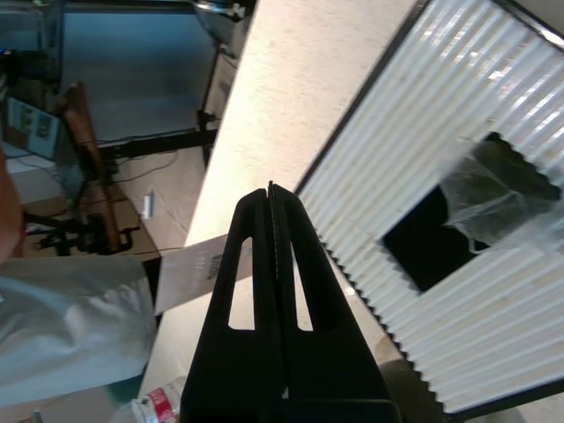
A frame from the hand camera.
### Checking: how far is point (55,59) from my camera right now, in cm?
Estimated at 108.7 cm.

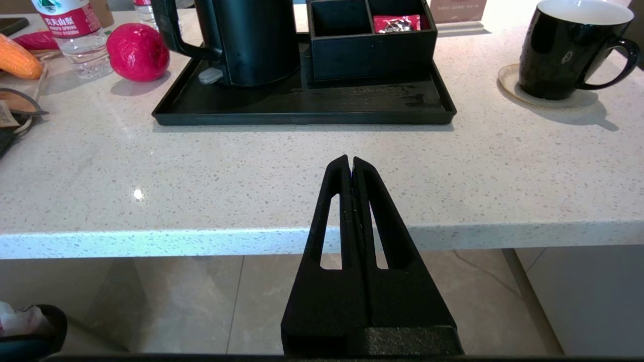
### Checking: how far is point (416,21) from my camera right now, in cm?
Estimated at 45.8 cm.

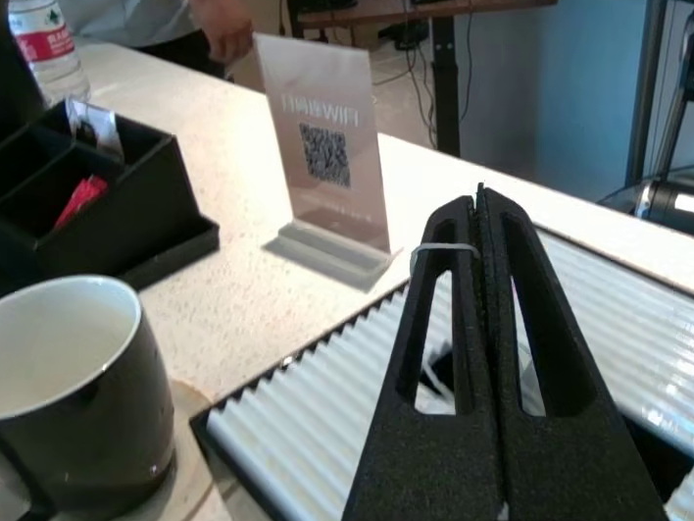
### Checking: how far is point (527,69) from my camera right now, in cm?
Estimated at 163.0 cm.

